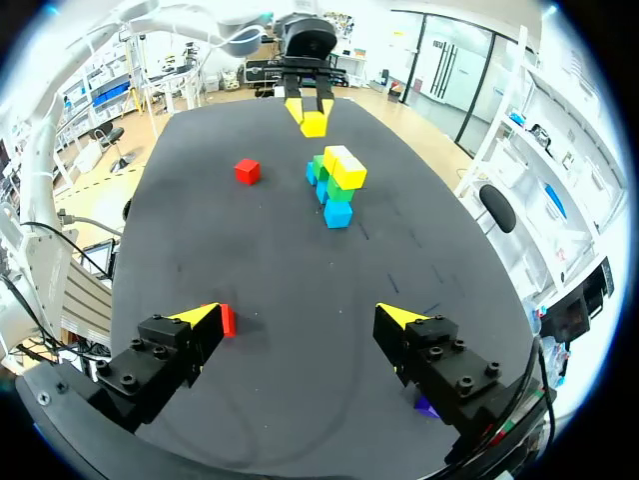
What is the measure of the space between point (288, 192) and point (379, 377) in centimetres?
29.5

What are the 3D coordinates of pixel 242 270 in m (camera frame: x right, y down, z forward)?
(-0.078, 0.046, 0.248)

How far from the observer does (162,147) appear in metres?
0.405

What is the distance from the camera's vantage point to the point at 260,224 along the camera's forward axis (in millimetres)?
293

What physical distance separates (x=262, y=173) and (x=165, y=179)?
0.197m

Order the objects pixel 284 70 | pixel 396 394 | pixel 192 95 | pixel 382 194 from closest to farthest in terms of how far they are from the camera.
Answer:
pixel 396 394, pixel 284 70, pixel 382 194, pixel 192 95

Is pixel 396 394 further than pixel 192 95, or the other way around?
pixel 192 95

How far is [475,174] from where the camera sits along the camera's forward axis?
1.144m

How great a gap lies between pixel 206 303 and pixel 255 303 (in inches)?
2.31

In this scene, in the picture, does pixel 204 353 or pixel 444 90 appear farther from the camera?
pixel 444 90

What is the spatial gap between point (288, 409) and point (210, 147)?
0.485m

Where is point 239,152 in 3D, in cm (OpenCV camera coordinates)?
(-13.9, -16.7, 40.1)

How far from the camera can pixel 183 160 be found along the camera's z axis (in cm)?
37.4

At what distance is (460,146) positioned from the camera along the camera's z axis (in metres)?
2.640

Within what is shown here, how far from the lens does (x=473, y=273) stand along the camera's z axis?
27.7 cm

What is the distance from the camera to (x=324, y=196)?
0.318 metres

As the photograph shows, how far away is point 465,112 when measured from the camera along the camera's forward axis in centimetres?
262.2
